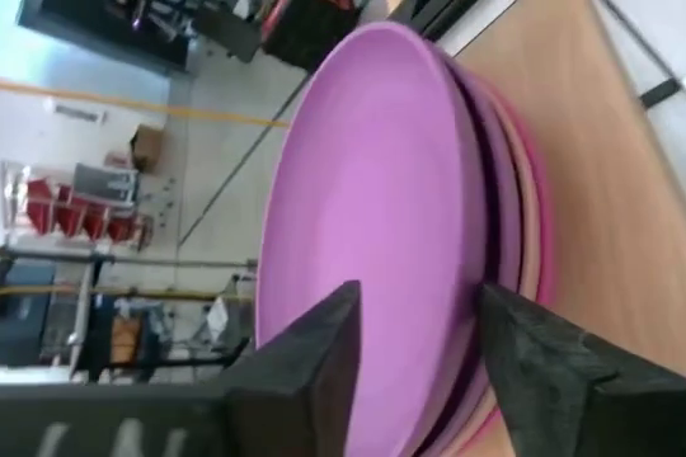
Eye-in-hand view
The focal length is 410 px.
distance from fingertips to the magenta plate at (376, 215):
0.092 metres
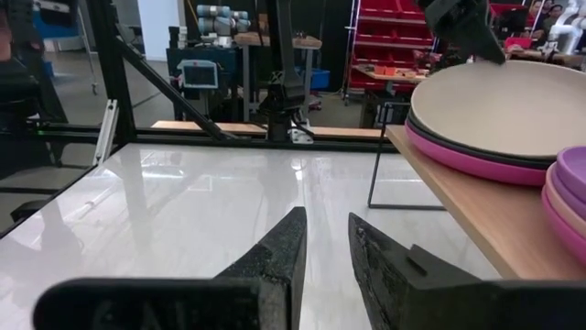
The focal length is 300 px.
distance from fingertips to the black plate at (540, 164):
0.257 metres
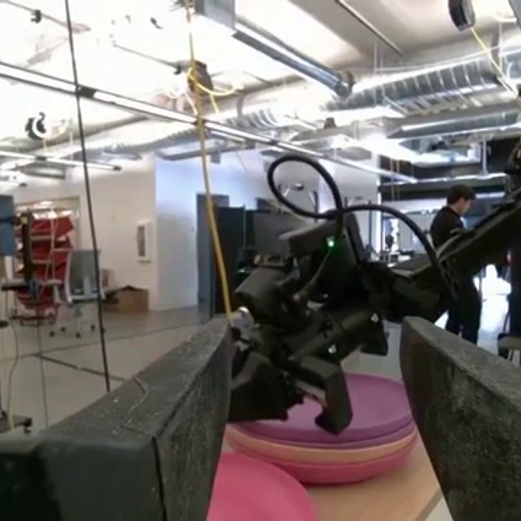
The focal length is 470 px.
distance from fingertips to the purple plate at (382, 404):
0.410 metres
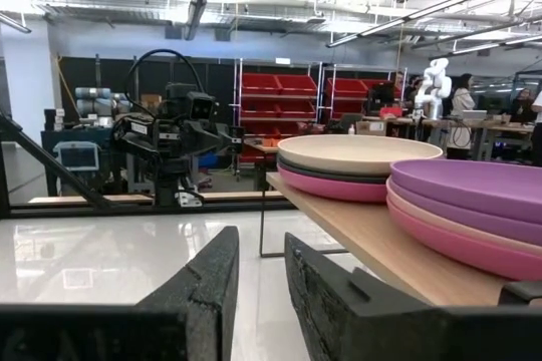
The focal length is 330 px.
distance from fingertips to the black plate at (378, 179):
0.275 metres
